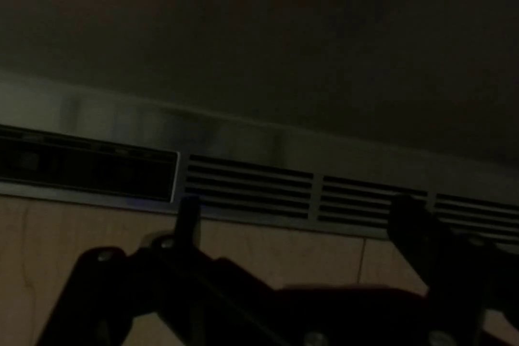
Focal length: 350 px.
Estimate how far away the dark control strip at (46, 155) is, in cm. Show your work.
Real span ≈ 2.9 cm
Edge pixels: (42, 186), (50, 133)
Span in the image = √((50 − 42)² + (186 − 133)²) = 54 px
Distance from the camera = focal length × real span ÷ span in the image = 350 × 2.9 ÷ 54 = 18.8 cm
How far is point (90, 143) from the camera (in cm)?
19.7
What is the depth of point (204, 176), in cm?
21.3
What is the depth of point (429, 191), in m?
0.25
